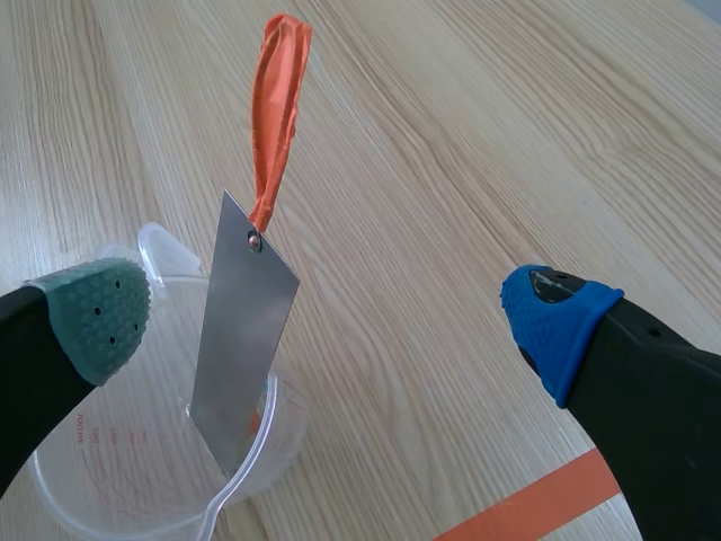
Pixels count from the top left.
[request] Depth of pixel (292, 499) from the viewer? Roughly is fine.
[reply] Depth: 9 inches.
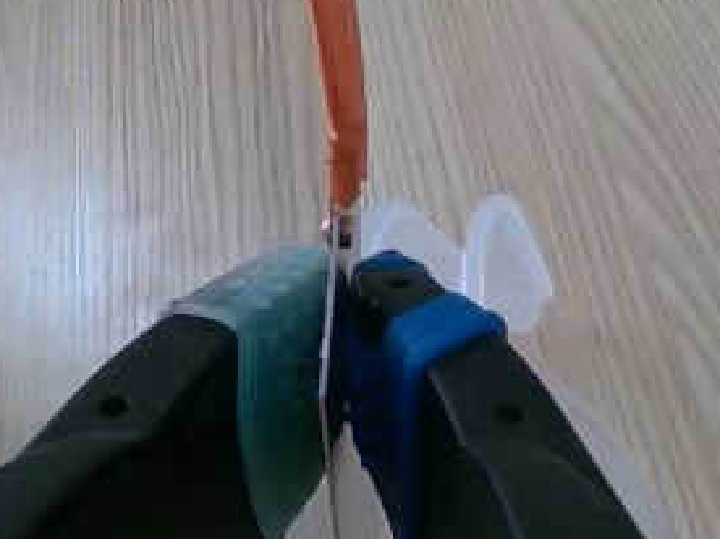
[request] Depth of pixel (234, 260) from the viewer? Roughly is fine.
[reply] Depth: 13 inches.
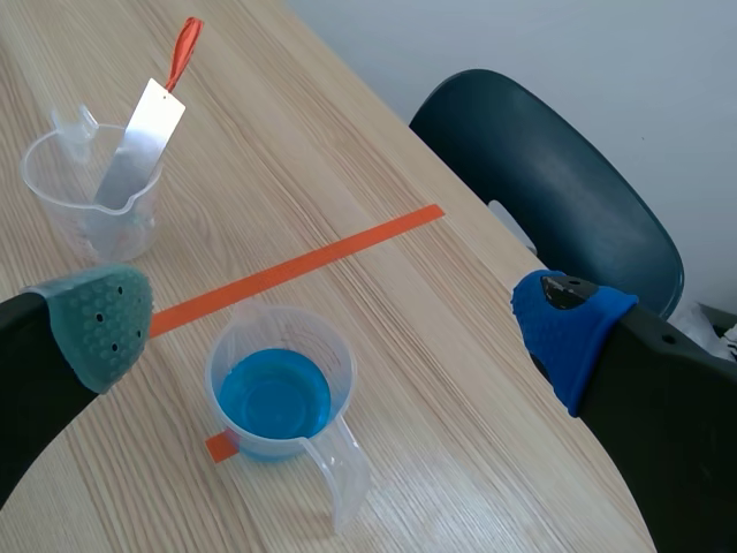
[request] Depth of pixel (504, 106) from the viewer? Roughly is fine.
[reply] Depth: 24 inches.
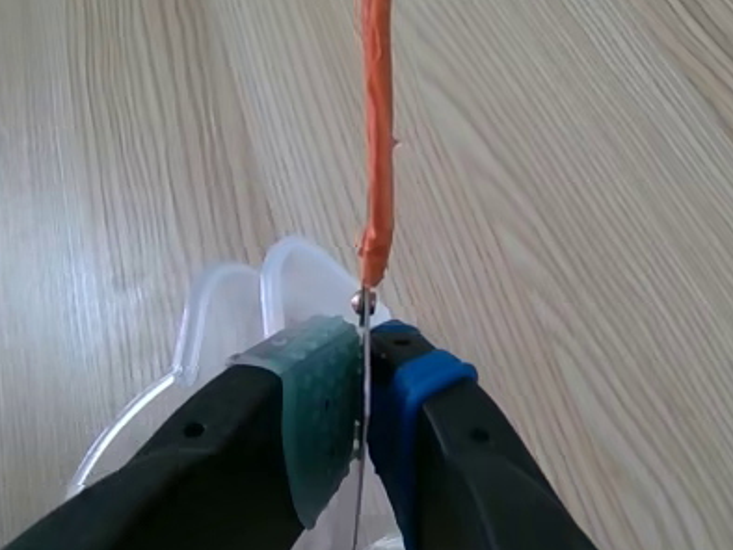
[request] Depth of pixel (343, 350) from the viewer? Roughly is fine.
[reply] Depth: 5 inches.
